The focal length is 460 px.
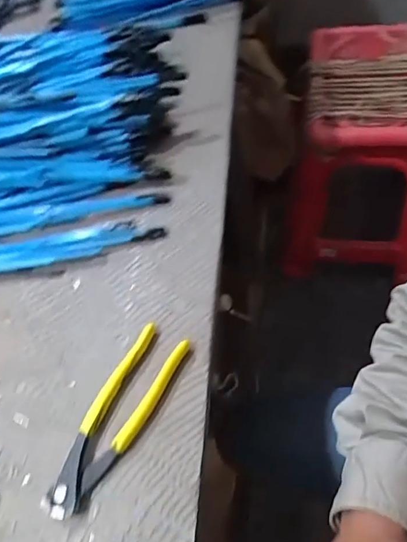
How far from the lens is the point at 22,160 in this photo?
0.50 m

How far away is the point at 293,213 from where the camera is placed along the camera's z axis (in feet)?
4.10

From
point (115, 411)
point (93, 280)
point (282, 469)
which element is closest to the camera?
point (115, 411)

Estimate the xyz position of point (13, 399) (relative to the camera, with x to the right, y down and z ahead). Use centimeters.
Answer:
(-16.6, 11.5, 41.4)

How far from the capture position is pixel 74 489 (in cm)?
35.0

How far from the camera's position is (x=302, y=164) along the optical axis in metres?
1.16

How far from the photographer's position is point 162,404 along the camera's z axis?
0.39 m

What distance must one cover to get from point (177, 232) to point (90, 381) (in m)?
0.17

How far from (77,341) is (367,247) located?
2.853 ft

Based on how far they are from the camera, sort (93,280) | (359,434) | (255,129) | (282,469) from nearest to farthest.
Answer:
(359,434) < (93,280) < (282,469) < (255,129)

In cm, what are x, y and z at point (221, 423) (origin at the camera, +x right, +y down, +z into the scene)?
(2.6, 22.6, 64.9)

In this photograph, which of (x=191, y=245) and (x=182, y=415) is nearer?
(x=182, y=415)

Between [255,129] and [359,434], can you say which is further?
[255,129]

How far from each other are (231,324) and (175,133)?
551 millimetres

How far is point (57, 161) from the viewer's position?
19.80 inches

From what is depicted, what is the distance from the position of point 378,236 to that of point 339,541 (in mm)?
970

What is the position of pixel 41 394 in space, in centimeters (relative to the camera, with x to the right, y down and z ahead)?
(-14.2, 11.1, 41.1)

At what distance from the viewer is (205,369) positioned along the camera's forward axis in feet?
1.30

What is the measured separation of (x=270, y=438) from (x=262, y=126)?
2.658 ft

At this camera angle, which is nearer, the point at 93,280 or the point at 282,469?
the point at 93,280

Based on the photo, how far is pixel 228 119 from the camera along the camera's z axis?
0.54 metres

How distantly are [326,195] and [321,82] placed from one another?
1.036 ft

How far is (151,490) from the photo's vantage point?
350 millimetres
